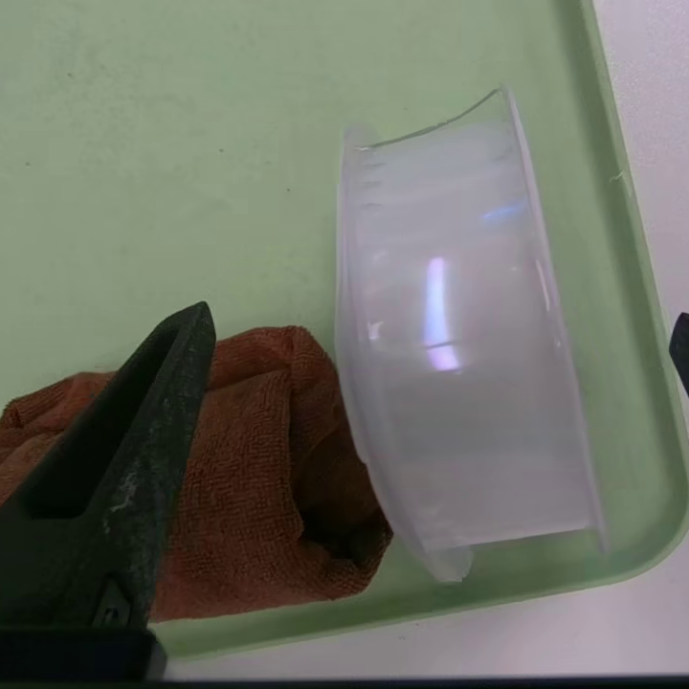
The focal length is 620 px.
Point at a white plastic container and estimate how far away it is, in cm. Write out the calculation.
Position in the image: (454, 347)
Opposite edges: (338, 364), (561, 317)
Size in pixels = sqrt((561 - 338)**2 + (364 - 317)**2) = 228 px
Actual size ~ 3.7 cm
Distance from the camera = focal length * actual size / size in pixels = 620 * 3.7 / 228 = 10.1 cm
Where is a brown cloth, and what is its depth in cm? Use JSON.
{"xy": [279, 527], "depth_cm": 15.3}
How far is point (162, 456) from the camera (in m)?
0.092
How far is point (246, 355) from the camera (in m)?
0.184
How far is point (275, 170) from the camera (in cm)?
18.9
